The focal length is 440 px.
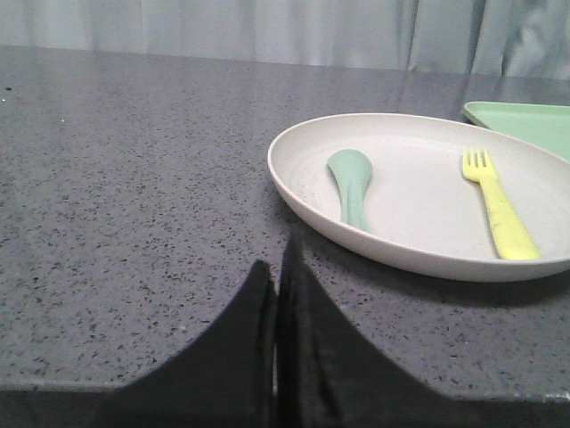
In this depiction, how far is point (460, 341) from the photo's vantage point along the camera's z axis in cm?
20.0

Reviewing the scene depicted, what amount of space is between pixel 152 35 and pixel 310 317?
2.379 ft

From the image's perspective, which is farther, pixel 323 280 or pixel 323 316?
pixel 323 280

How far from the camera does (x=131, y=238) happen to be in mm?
257

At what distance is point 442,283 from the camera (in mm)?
236

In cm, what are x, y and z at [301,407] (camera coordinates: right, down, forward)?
(0.2, 3.4, 7.0)

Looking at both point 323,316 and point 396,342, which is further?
point 396,342

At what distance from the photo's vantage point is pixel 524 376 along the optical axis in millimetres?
185

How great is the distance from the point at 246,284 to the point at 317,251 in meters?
0.156

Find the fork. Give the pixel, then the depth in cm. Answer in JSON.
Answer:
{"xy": [498, 208], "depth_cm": 29.5}

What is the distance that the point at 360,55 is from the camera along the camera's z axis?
29.22 inches

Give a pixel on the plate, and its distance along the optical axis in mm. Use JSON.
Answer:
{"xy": [419, 209], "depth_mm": 307}

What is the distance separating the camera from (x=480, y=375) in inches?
7.23

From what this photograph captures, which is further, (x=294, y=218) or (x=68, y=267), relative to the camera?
(x=294, y=218)

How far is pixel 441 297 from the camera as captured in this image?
0.742 feet

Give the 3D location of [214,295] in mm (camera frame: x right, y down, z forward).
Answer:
(-35, 50, 217)

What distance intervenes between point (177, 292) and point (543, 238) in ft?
0.747

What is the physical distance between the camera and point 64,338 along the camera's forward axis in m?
0.188

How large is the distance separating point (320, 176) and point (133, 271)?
16.1 centimetres
